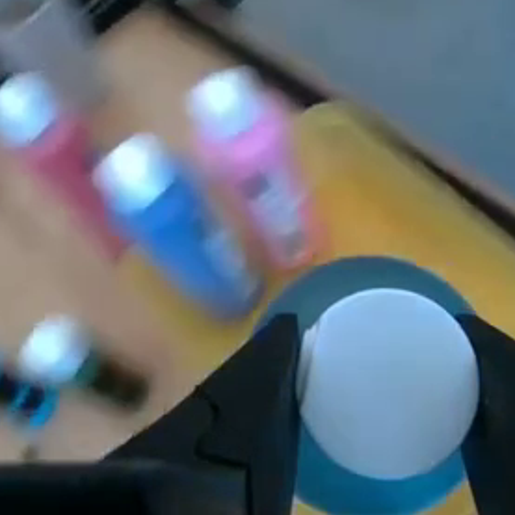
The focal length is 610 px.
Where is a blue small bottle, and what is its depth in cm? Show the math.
Location: (164, 214)
Endpoints: (150, 256), (210, 206)
Size in the image = √((210 - 150)² + (256 - 206)²) = 78 px
Actual size ≈ 4.2 cm
Distance from the camera = focal length × actual size / size in the image = 610 × 4.2 / 78 = 32.8 cm
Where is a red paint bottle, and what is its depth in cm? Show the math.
Location: (26, 121)
Endpoints: (46, 183), (89, 142)
Size in the image = √((89 - 46)² + (183 - 142)²) = 59 px
Actual size ≈ 3.6 cm
Distance from the camera = focal length × actual size / size in the image = 610 × 3.6 / 59 = 37.2 cm
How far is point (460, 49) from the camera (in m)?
1.62
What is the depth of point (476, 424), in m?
0.09
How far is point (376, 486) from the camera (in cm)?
9.3
